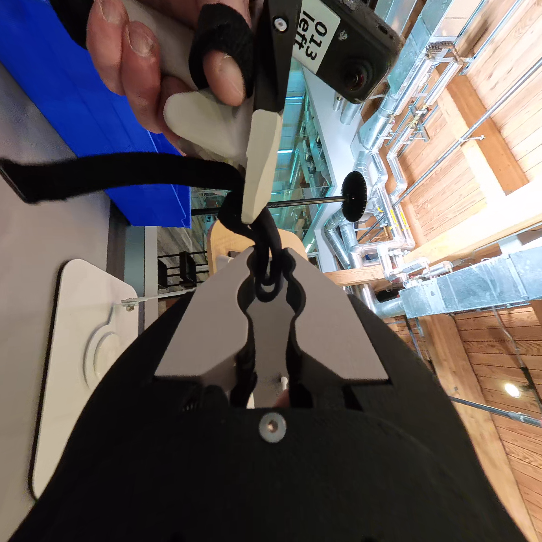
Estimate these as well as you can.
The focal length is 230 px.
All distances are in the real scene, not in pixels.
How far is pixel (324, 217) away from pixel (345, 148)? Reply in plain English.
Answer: They're about 1.11m apart.
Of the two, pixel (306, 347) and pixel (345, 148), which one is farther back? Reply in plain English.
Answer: It would be pixel (345, 148).
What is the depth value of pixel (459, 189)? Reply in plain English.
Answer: About 2.60m.
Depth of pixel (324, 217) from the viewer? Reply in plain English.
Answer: Roughly 4.07m from the viewpoint.
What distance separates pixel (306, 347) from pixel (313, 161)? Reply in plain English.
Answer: Estimated: 5.38m.
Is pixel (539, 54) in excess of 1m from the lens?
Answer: Yes
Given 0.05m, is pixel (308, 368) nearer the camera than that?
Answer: No
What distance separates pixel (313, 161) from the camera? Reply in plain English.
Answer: Roughly 4.83m.
